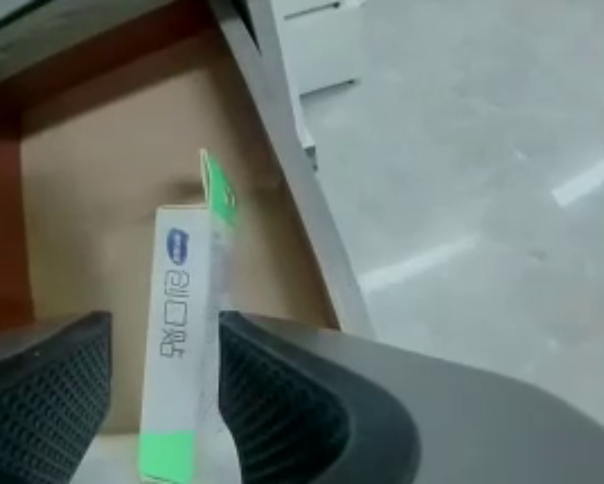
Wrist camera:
I want to know how far the spot at (384, 14) is from the camera. Tell me briefly.
Approximately 1205 mm.
The spot at (154, 104) from the open brown-bottomed desk drawer located at (84, 172), distance? Tell me briefly.
Looks like 69 mm.
Looking at this photo, what's the depth of the open brown-bottomed desk drawer located at (84, 172)? Tell me briefly.
I'd estimate 194 mm.
Need depth of the spot at (388, 10) from the camera. Tell me briefly.
1221 mm, roughly.
Give me the range from the camera to the spot at (37, 203). Tell me briefly.
It's roughly 189 mm from the lens.
